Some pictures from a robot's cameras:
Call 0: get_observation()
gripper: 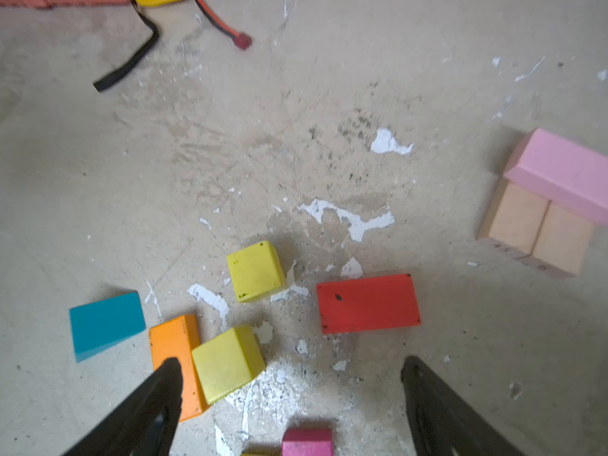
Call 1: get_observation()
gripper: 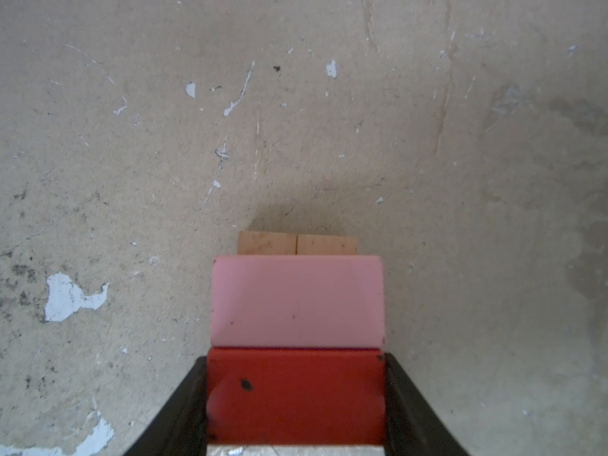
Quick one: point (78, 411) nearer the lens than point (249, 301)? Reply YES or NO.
NO
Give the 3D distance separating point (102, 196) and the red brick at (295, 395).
0.121 metres
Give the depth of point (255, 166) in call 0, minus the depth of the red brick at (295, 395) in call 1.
0.127 metres
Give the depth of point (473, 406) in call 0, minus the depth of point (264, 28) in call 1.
0.026 metres
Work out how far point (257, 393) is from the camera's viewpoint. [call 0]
0.169 metres
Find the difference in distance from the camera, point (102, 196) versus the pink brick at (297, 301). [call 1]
0.031 metres
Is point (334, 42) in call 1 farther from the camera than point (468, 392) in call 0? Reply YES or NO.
NO
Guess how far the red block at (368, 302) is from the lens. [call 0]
0.163 metres
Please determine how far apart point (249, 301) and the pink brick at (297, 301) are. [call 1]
0.017 metres
